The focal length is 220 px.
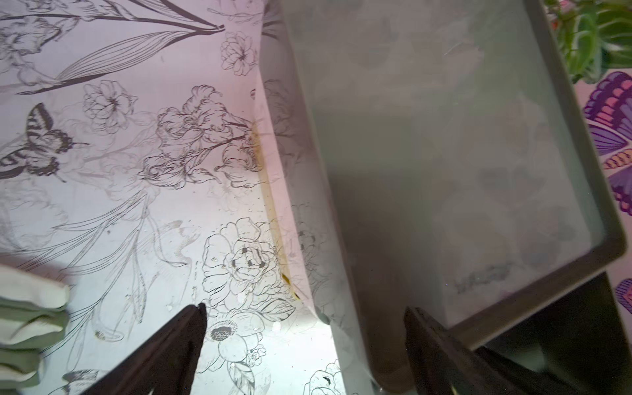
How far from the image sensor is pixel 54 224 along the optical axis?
23.8cm

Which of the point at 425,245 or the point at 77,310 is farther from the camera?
the point at 77,310

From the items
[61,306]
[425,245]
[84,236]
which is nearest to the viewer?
[425,245]

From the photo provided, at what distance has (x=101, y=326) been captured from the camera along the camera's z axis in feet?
0.773

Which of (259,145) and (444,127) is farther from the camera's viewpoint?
(259,145)

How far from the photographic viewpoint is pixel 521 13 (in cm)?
16.1

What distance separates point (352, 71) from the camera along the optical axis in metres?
0.111

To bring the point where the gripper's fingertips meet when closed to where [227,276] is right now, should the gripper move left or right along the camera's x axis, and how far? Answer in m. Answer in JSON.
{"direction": "left", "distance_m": 0.098}

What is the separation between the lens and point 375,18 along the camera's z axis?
121 millimetres

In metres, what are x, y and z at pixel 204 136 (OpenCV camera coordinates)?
(-0.133, -0.071, 0.293)

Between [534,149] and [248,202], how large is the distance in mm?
274

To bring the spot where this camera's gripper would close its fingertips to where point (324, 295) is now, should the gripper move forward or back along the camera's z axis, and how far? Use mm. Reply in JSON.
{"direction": "forward", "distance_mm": 32}

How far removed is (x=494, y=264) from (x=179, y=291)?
295 mm

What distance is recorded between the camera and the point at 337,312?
0.371 ft

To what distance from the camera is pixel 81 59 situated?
0.883 feet

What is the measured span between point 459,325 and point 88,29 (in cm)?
46.1

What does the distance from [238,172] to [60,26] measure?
0.876 feet

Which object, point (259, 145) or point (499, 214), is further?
point (259, 145)

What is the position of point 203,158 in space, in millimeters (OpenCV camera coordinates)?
(-133, -43, 289)

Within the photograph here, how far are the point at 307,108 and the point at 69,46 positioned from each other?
35.9 cm

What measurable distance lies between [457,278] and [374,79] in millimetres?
105

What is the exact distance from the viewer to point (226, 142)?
29.9 cm

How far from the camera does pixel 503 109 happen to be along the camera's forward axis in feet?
0.464

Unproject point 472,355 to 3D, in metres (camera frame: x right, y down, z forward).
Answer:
(0.052, 0.048, 0.069)

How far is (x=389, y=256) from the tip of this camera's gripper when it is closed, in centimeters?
4.6

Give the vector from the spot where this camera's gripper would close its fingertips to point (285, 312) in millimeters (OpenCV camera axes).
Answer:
(-27, 93, 190)

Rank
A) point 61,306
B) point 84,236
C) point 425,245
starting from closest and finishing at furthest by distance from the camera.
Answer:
1. point 425,245
2. point 61,306
3. point 84,236
